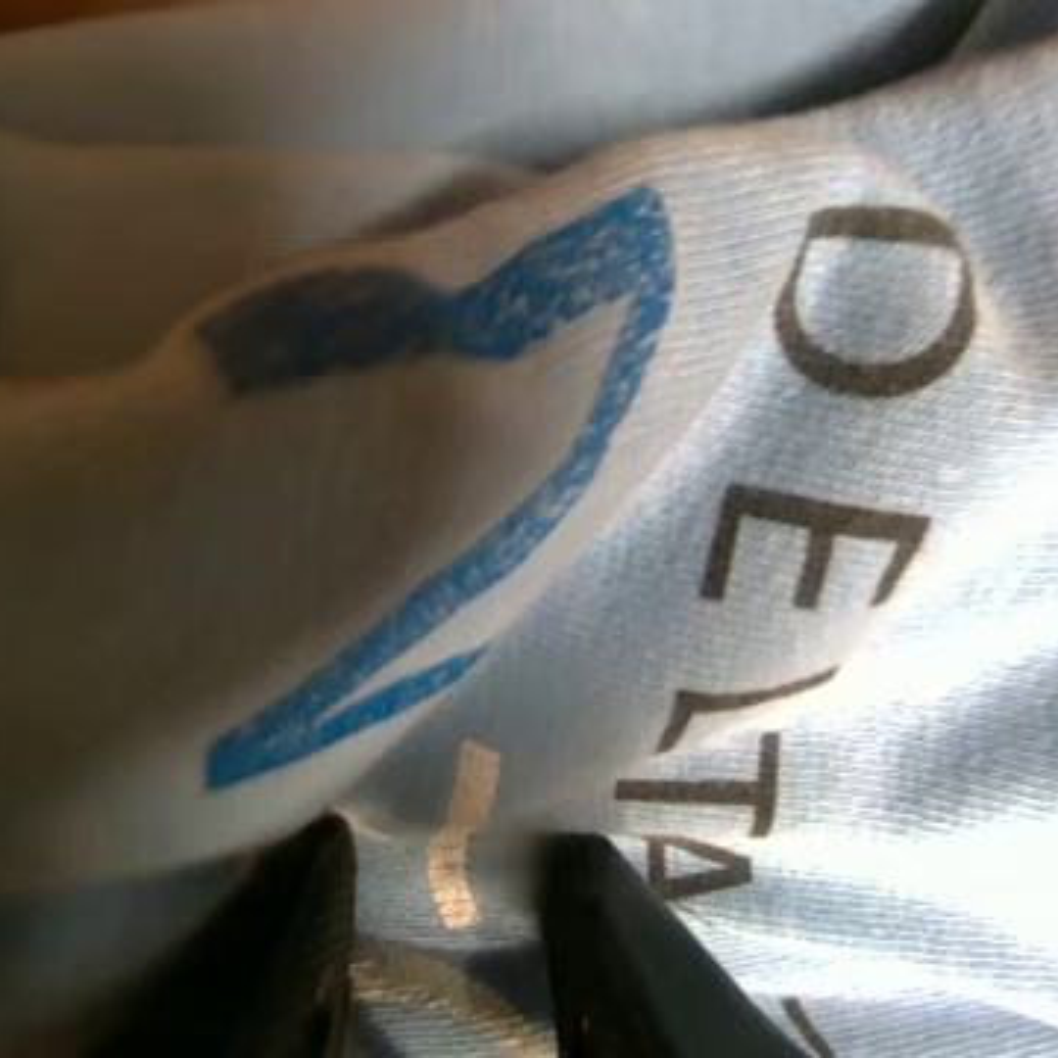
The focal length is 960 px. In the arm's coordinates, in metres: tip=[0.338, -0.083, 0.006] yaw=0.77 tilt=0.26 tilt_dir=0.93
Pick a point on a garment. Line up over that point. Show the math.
Garment: at (489, 421)
Spot straight below the gripper: (445, 869)
Gap right in the image ≈ 0.004 m
Gap up in the image ≈ 0.046 m
Image right, in the arm's axes = (cos(yaw), sin(yaw)) = (cos(0.77), sin(0.77)) = (0.718, 0.696)
Image up, in the arm's axes = (-sin(yaw), cos(yaw)) = (-0.696, 0.718)
Move = gap right * image right + gap up * image up = 0.004 * (0.718, 0.696) + 0.046 * (-0.696, 0.718) = (-0.029, 0.036) m
Goal = tip + move = (0.338, -0.083) + (-0.029, 0.036) = (0.309, -0.047) m
Length of the move = sqrt((-0.029)^2 + 0.036^2) = 0.046 m
Lined up before the move (within 0.02 m)? 0.046 >= 0.02, so no
